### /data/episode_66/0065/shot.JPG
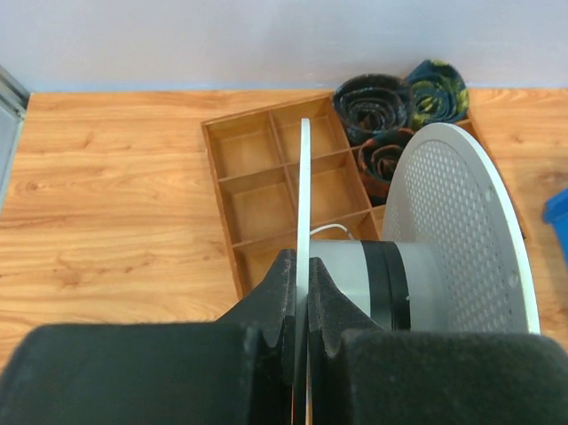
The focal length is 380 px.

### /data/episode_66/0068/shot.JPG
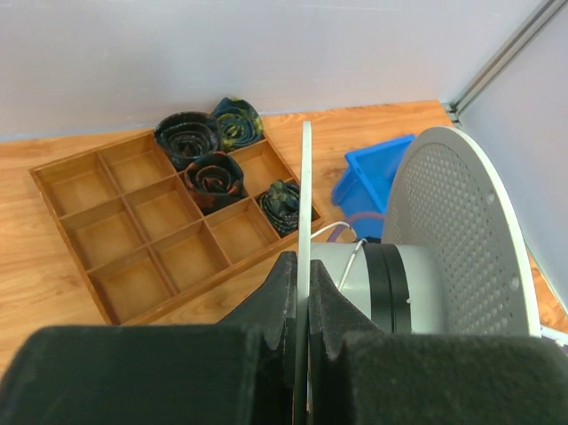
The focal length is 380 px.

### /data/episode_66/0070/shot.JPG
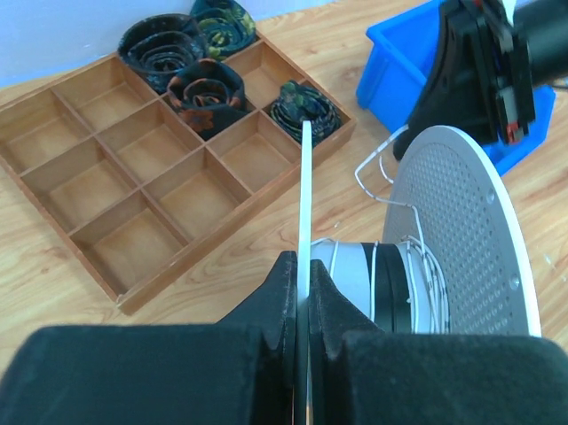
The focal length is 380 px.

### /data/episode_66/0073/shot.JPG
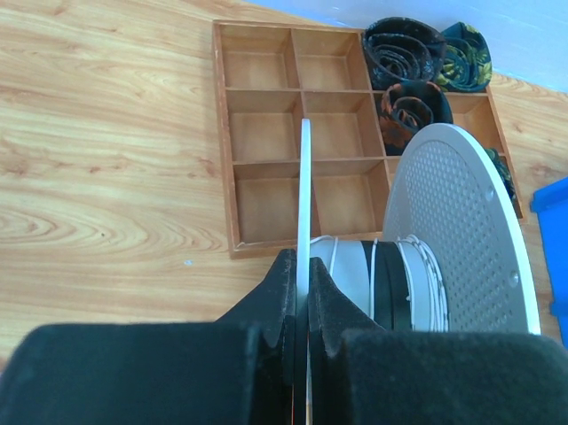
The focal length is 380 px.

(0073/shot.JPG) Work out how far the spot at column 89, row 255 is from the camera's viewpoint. The spot at column 89, row 255 lies at roughly 377 millimetres from the camera.
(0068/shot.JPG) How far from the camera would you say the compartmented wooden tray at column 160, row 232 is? From where the picture was taken, the compartmented wooden tray at column 160, row 232 is about 589 millimetres away.
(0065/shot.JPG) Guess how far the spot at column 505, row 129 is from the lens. The spot at column 505, row 129 sits 535 millimetres from the camera.
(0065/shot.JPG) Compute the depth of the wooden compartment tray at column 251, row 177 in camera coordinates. The z-distance from the camera to the wooden compartment tray at column 251, row 177 is 479 millimetres.
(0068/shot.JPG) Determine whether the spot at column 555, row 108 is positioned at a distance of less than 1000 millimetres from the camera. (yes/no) yes
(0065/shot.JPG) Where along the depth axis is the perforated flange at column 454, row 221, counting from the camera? The depth of the perforated flange at column 454, row 221 is 146 millimetres.
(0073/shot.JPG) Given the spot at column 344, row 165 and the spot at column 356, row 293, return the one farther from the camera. Between the spot at column 344, row 165 and the spot at column 356, row 293, the more distant from the lens is the spot at column 344, row 165.
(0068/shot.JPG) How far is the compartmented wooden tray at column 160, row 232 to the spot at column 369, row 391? The 3D distance between the compartmented wooden tray at column 160, row 232 and the spot at column 369, row 391 comes to 591 millimetres.
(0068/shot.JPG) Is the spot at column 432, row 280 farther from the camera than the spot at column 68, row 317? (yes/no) no
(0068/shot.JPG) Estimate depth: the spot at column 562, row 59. The spot at column 562, row 59 appears at a camera distance of 713 millimetres.
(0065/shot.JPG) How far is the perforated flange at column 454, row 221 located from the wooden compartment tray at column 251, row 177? A string stretched from the perforated flange at column 454, row 221 to the wooden compartment tray at column 251, row 177 would measure 353 millimetres.
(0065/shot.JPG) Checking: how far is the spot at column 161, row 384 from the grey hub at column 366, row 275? Measured point to point, the spot at column 161, row 384 and the grey hub at column 366, row 275 are 140 millimetres apart.
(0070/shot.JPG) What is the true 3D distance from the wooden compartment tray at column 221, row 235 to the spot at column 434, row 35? Measured in 3D, the distance from the wooden compartment tray at column 221, row 235 to the spot at column 434, row 35 is 424 millimetres.
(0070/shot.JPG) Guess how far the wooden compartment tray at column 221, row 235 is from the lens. Along the camera's viewing axis, the wooden compartment tray at column 221, row 235 is 420 millimetres out.
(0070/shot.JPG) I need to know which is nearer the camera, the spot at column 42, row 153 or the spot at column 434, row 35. Out of the spot at column 42, row 153 and the spot at column 434, row 35, closest to the camera is the spot at column 42, row 153.
